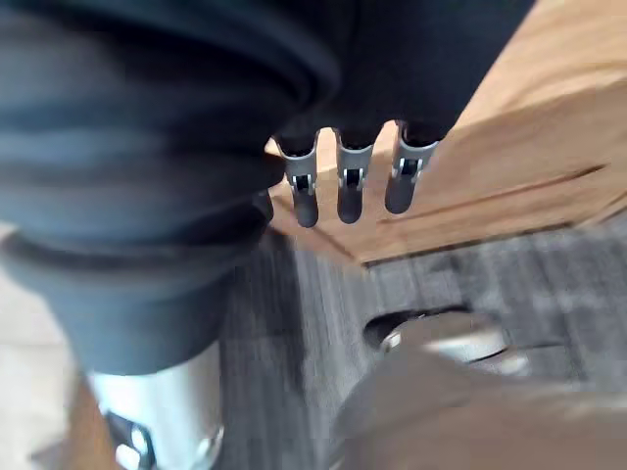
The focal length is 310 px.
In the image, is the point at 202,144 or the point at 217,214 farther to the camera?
the point at 217,214

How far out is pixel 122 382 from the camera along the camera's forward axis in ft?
0.453

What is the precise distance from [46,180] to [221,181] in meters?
0.034

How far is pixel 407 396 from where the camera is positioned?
0.261 meters

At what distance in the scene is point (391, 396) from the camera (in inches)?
10.62

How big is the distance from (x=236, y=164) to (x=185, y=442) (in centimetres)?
15.9

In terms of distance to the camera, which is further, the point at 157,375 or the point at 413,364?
the point at 413,364

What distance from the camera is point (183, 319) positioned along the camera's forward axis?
0.121m

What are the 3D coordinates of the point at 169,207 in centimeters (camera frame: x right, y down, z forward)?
(-2.9, -1.0, 6.9)

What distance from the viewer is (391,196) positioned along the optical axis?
17.6 centimetres

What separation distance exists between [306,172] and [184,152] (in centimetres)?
9.2

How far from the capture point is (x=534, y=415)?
0.204 m

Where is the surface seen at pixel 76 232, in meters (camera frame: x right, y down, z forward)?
(-0.050, -0.004, 0.071)

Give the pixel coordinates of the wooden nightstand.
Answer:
[529, 147]

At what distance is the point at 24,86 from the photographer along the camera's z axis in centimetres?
4.8

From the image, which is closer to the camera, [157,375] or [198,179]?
[198,179]

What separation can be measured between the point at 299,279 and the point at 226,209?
3.379 ft

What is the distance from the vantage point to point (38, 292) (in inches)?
3.66
